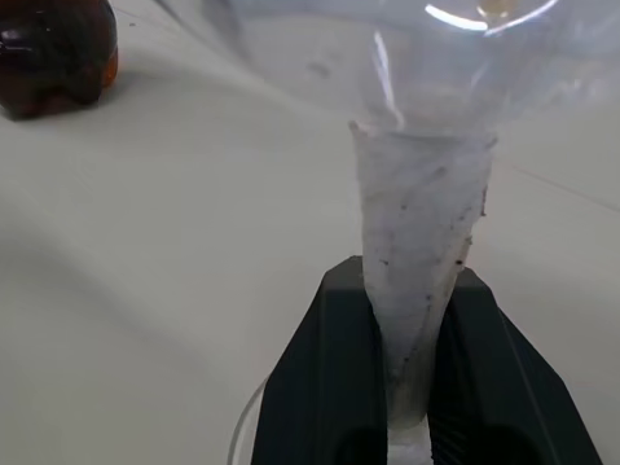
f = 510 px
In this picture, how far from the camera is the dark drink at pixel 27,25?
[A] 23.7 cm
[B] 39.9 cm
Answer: A
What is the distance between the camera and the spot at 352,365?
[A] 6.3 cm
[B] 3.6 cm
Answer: A
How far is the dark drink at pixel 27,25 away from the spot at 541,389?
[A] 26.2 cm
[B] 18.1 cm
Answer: A
